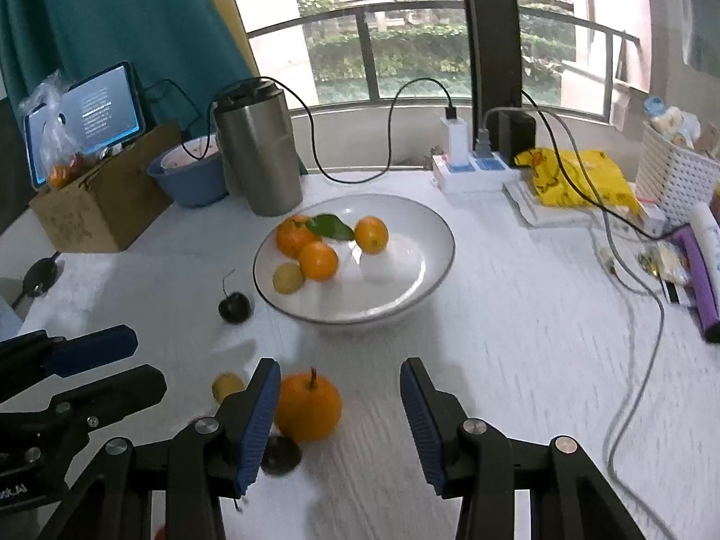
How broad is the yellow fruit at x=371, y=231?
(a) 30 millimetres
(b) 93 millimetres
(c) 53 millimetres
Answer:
a
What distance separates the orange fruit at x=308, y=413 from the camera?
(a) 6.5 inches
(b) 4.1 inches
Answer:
a
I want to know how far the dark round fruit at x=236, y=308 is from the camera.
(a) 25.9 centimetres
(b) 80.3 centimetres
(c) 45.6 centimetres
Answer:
a
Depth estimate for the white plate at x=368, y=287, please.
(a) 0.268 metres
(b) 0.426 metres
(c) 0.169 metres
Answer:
a
